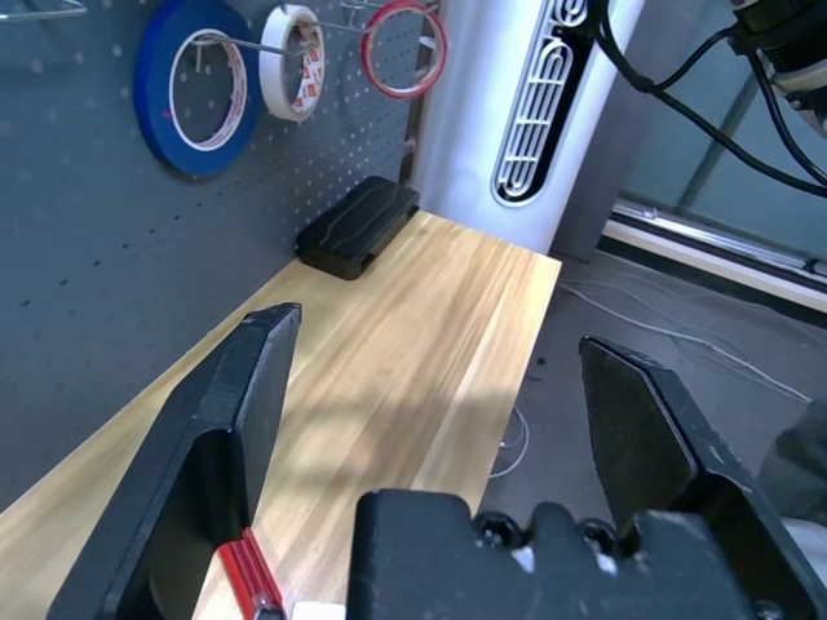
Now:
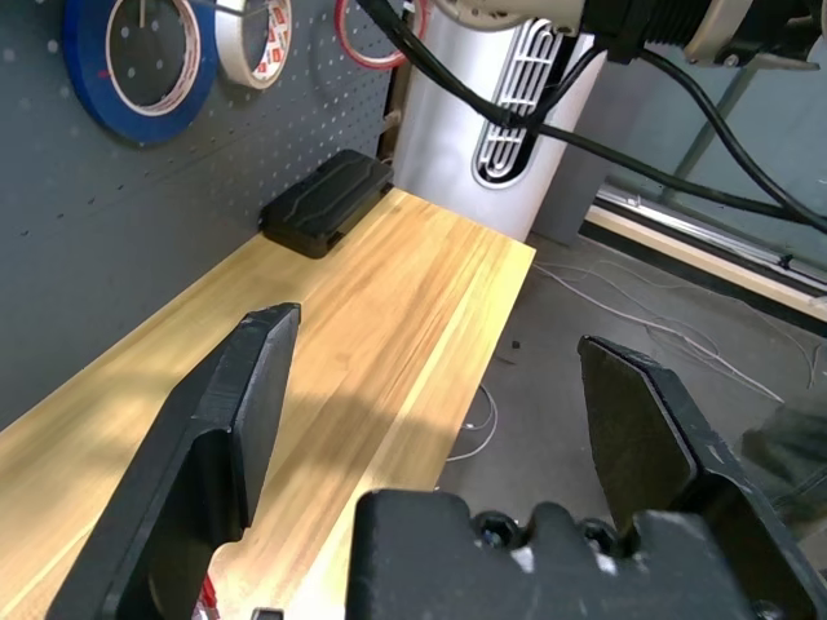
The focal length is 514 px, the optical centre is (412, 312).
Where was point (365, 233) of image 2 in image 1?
[395, 254]
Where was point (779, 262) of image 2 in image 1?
[804, 266]
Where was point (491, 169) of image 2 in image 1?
[510, 189]
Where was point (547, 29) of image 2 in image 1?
[557, 51]
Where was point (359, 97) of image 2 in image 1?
[383, 126]
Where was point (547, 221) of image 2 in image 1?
[565, 239]
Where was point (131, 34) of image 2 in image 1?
[188, 78]
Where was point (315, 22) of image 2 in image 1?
[343, 59]
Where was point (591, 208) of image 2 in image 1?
[607, 223]
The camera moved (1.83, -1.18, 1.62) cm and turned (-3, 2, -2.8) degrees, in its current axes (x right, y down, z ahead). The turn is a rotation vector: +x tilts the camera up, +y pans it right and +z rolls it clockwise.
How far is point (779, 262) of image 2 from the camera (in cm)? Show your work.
Same point in image 1: (804, 266)
Lens distortion: small
Without the rotation = (804, 266) rotated by (3, -2, 2.8) degrees = (781, 259)
Disparity in y = 259 − 262 = -3 px, too small to triangulate
Depth ≈ 191.5 cm
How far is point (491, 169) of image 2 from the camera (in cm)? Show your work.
Same point in image 1: (510, 189)
Lens distortion: small
Without the rotation = (510, 189) rotated by (3, -2, 2.8) degrees = (499, 166)
Disparity in x = 499 − 491 = 8 px, too small to triangulate
Depth ≈ 98.5 cm
